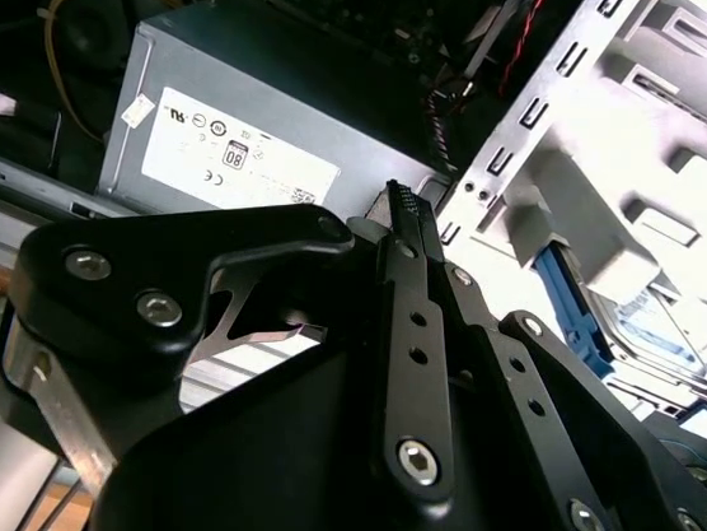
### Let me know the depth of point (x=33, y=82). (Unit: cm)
31.3

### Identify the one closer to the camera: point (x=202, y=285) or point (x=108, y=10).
point (x=202, y=285)

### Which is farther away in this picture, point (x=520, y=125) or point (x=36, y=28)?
point (x=36, y=28)

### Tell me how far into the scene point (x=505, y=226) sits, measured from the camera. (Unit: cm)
39.7

